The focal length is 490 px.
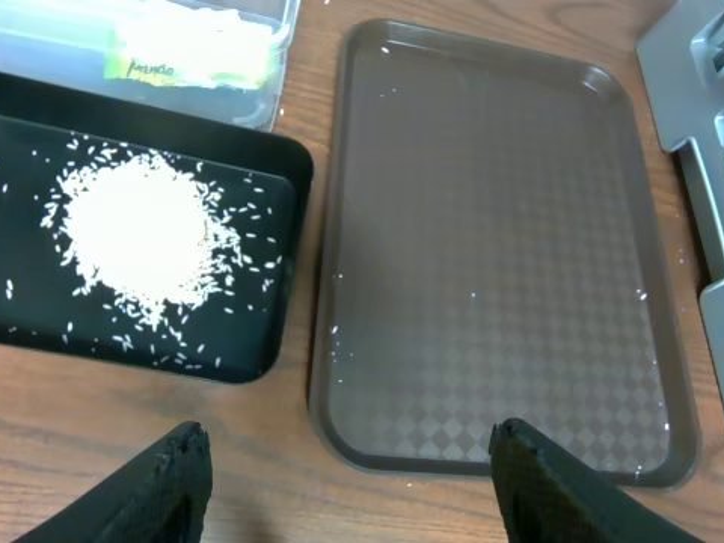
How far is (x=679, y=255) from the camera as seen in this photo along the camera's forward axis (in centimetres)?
45.9

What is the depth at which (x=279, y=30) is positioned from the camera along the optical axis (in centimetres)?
43.3

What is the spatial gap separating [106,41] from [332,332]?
30.0cm

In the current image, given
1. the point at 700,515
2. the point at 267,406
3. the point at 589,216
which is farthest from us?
the point at 589,216

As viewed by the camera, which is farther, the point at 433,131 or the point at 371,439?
the point at 433,131

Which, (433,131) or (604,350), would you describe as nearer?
(604,350)

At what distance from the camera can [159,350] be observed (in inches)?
12.86

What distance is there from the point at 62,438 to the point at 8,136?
23.0 cm

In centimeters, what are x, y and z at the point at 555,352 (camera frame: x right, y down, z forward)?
(15.4, 6.4, 39.2)

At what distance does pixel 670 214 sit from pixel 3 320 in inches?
22.14

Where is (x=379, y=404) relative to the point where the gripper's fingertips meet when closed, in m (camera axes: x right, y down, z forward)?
(0.016, 0.060, 0.252)

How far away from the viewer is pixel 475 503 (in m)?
0.339

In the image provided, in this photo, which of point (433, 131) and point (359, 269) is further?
point (433, 131)

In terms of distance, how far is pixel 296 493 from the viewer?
316 mm

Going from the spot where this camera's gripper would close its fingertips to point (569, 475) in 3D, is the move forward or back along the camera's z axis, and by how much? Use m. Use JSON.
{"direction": "back", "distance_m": 0.025}

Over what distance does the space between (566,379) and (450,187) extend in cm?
18.3

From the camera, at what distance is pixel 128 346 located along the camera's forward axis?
0.323 meters

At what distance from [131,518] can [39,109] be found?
39.3 cm

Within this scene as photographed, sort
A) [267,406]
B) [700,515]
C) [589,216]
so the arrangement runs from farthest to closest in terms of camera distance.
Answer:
1. [589,216]
2. [700,515]
3. [267,406]

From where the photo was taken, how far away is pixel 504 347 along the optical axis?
38.4cm

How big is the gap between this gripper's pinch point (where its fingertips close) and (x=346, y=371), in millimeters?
258

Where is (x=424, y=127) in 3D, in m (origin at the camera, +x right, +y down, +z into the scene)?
(0.057, -0.131, 0.448)

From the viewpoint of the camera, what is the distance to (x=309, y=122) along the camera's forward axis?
0.425 meters

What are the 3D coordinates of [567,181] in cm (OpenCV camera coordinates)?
(19.1, -8.4, 46.1)

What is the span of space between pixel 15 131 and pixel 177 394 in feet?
0.785

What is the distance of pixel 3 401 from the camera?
297 millimetres

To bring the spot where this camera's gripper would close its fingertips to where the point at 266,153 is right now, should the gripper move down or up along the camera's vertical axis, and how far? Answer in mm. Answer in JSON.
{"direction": "up", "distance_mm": 125}
